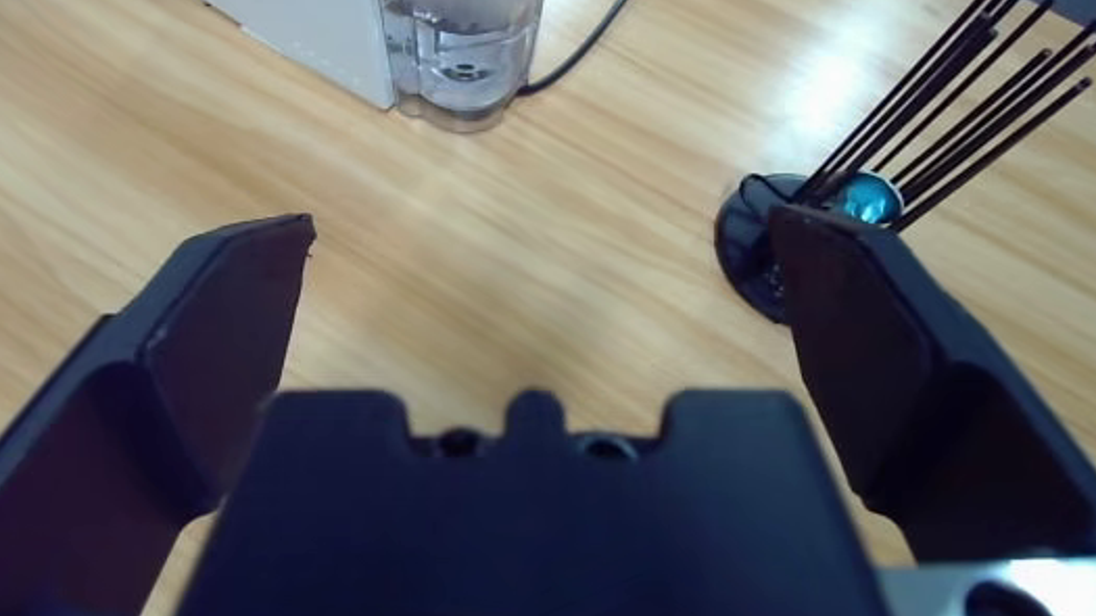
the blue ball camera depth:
0.308 metres
